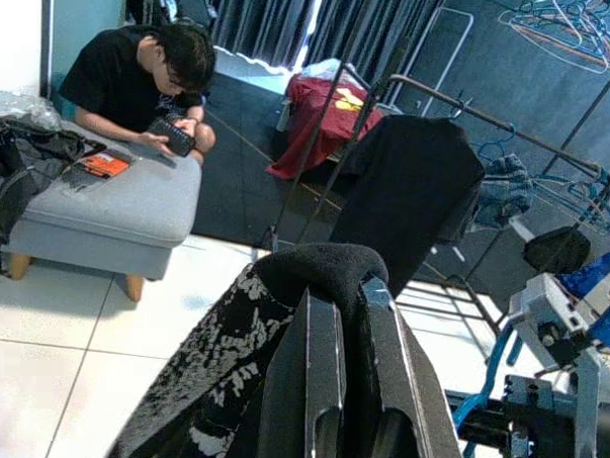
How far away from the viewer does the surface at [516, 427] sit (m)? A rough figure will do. Roughly 0.23 m from the viewpoint.
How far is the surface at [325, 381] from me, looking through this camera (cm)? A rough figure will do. Maybe 7 cm.
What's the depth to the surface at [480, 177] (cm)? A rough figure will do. Around 108 cm.
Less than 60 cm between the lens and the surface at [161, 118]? No
